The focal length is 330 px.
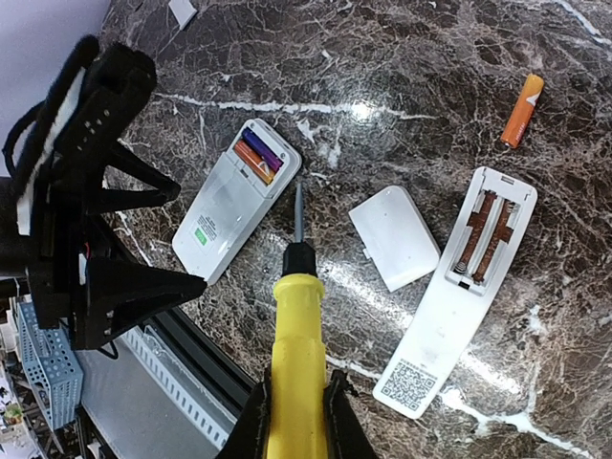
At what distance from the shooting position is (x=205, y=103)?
0.880 ft

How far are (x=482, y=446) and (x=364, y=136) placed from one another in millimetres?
220

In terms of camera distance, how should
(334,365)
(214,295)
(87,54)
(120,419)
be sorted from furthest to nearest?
1. (120,419)
2. (214,295)
3. (334,365)
4. (87,54)

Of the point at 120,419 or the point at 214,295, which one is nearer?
the point at 214,295

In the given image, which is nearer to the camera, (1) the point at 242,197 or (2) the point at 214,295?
(1) the point at 242,197

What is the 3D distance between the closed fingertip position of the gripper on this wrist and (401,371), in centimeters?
10.2

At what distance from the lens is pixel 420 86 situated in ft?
0.568

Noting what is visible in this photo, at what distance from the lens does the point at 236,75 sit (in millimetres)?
247

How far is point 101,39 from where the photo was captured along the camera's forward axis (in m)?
0.397

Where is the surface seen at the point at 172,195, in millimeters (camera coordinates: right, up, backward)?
(-91, 25, -228)

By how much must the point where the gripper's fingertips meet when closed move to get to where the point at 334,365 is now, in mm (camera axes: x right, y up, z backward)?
(26, -44, -125)

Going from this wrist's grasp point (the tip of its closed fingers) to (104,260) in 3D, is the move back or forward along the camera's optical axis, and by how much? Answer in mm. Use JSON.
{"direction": "forward", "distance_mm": 41}

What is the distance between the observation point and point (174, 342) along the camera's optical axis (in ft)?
1.047

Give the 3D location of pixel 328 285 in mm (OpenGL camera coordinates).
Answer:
(21, -37, -217)

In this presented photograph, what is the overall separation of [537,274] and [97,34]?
25.12 inches

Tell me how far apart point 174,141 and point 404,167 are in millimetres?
218

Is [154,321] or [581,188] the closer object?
[581,188]

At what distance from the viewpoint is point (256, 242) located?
0.809 ft

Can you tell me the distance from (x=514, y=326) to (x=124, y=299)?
0.682 feet

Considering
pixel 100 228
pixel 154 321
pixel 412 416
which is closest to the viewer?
pixel 412 416

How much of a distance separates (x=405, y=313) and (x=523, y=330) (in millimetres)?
74

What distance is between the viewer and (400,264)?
0.179 metres

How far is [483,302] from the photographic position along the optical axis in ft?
0.477

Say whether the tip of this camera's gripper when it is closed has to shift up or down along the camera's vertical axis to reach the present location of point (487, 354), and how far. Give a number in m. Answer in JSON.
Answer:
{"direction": "down", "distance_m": 0.021}

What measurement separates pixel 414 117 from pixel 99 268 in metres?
0.186

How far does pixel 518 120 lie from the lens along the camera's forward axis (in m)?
0.138

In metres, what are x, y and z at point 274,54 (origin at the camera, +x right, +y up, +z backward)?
(-0.017, 0.133, -0.225)
